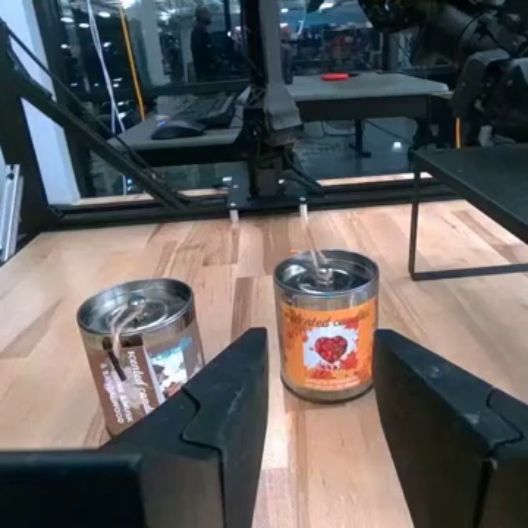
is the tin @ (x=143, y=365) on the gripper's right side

no

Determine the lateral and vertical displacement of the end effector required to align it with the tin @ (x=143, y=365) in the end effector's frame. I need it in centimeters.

You'd move 9.2 centimeters to the left and 10.3 centimeters down.

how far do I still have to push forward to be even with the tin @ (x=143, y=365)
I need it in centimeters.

15.4 centimeters from the fingertips.

